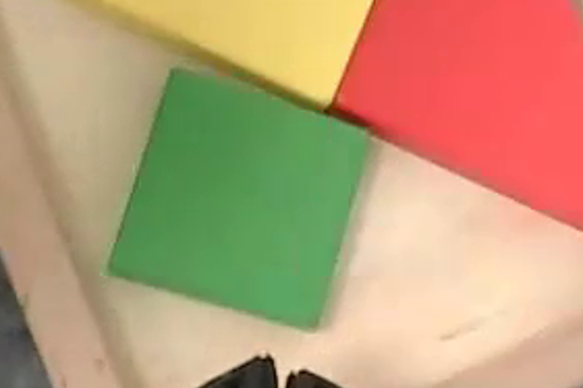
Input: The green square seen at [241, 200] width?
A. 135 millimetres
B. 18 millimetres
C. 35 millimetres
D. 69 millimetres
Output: C
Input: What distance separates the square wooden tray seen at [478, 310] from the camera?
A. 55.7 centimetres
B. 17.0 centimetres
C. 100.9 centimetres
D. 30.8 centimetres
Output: B
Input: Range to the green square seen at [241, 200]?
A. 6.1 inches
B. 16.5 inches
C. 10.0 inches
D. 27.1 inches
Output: A
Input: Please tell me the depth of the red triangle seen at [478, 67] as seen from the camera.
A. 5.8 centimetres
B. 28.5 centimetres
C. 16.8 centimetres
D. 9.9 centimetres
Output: C
